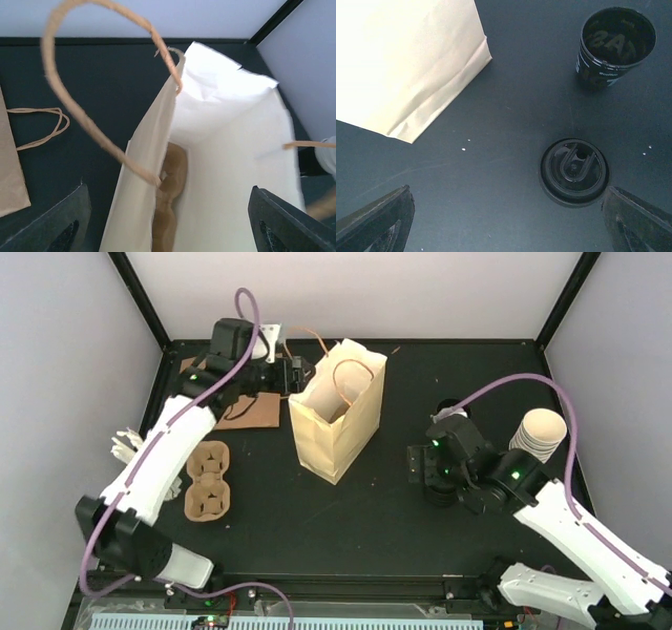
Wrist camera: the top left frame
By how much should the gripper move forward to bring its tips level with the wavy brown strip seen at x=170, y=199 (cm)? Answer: Around 20.5cm forward.
